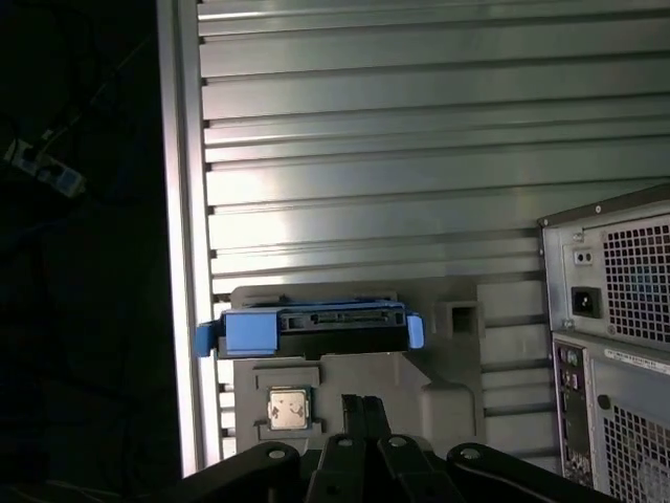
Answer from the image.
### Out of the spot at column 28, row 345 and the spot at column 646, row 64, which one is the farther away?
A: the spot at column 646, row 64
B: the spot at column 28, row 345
B: the spot at column 28, row 345

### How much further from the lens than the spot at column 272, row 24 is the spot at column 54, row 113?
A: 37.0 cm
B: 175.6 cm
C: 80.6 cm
C: 80.6 cm

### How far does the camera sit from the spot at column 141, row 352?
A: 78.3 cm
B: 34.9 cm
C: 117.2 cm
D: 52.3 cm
C: 117.2 cm

